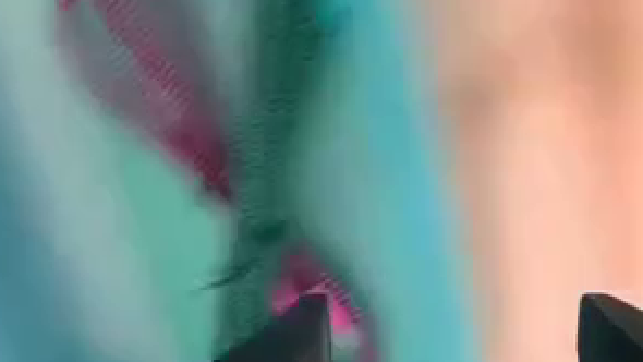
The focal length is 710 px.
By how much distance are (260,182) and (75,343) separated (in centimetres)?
11.0

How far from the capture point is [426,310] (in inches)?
8.91

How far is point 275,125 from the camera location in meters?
0.223

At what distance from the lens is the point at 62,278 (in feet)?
0.893

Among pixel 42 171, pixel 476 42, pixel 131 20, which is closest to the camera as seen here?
pixel 476 42

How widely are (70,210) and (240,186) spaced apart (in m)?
0.068

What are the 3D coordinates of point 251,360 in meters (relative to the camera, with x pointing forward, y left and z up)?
(0.080, 0.008, -0.020)

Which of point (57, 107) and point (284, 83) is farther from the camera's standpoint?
point (57, 107)

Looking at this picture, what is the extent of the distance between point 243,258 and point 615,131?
127 millimetres

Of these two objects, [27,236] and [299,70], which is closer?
[299,70]

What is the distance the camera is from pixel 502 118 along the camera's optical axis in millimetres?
198

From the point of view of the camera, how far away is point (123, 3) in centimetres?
22.6

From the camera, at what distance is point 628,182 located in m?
0.192

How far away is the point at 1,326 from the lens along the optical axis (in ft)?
0.957

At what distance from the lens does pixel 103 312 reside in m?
0.272

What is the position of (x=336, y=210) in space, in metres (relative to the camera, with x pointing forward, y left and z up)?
(0.225, -0.006, -0.009)

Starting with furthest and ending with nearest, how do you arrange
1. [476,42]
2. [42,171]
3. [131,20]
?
[42,171] > [131,20] > [476,42]

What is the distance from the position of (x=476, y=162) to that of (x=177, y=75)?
97 mm

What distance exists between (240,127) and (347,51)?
0.044 metres

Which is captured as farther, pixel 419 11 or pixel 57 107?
pixel 57 107

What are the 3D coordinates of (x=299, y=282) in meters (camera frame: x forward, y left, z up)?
(0.238, 0.007, -0.034)

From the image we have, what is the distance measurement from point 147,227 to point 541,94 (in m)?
0.141

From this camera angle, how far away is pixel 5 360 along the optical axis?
11.72 inches
